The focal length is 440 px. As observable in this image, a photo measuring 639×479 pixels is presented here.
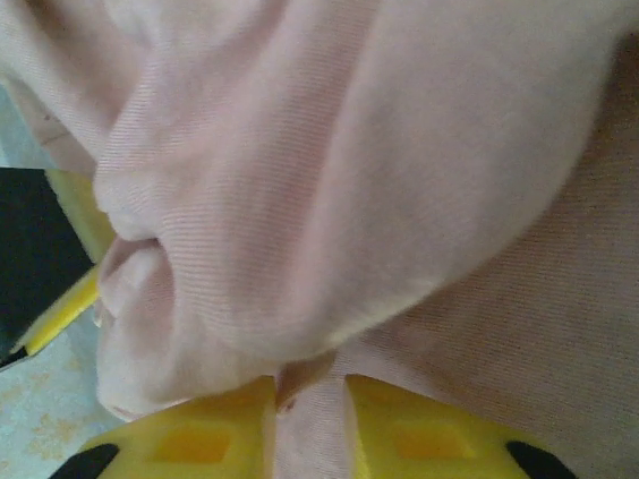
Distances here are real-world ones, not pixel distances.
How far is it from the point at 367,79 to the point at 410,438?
5.7 centimetres

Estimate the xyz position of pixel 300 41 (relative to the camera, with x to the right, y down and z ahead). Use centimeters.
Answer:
(-0.3, -3.2, 7.1)

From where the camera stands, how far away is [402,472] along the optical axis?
0.058m

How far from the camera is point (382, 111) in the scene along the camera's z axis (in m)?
0.065

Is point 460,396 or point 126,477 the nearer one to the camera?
point 126,477

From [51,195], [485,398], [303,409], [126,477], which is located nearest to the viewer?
[126,477]

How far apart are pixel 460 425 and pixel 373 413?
0.54 inches

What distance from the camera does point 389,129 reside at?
6.4 centimetres

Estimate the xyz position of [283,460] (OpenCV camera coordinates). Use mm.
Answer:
(-11, 68, 138)

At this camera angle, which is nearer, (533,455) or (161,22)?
(533,455)

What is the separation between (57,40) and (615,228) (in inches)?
5.87

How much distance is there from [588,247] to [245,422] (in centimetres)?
5.9

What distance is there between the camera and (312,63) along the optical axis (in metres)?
0.071

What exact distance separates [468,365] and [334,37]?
0.216 ft

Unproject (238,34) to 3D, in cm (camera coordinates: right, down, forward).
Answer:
(-1.6, -3.9, 8.3)

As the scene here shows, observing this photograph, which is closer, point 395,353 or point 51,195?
point 395,353

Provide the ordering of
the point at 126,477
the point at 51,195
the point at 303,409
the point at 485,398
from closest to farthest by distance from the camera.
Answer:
1. the point at 126,477
2. the point at 485,398
3. the point at 303,409
4. the point at 51,195

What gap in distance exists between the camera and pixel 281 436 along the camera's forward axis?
5.39 inches

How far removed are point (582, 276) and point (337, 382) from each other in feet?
0.231

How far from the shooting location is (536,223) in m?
0.071

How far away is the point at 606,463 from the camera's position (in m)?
0.075

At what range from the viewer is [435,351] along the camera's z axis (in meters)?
0.094

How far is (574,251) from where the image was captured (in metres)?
0.068
